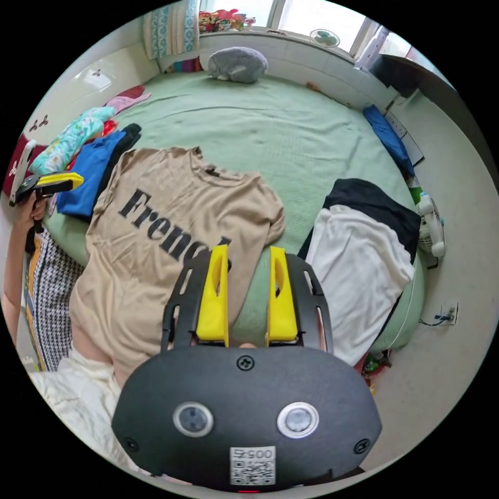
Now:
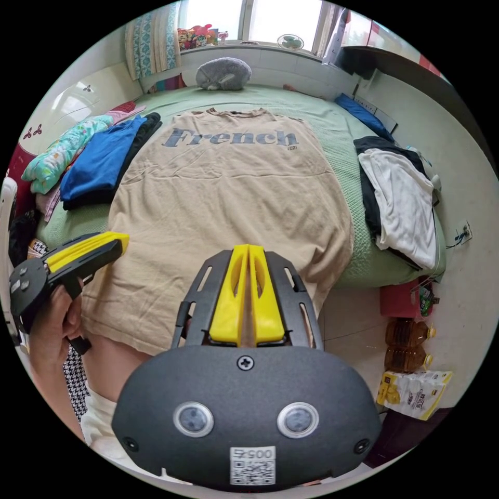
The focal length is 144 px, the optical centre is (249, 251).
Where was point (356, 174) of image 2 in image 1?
[300, 239]
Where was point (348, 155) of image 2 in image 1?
[310, 204]
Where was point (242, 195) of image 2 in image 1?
[158, 255]
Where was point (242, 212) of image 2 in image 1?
[154, 271]
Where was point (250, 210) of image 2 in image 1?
[159, 271]
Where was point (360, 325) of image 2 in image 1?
hidden
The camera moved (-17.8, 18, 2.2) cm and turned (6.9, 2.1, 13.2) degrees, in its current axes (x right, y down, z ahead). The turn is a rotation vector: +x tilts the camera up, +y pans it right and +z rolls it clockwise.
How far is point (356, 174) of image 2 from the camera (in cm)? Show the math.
In image 1: (300, 239)
Lens distortion: too large to triangulate
Estimated depth ≈ 28.1 cm
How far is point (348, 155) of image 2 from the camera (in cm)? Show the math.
In image 1: (310, 204)
Lens distortion: too large to triangulate
Estimated depth ≈ 30.7 cm
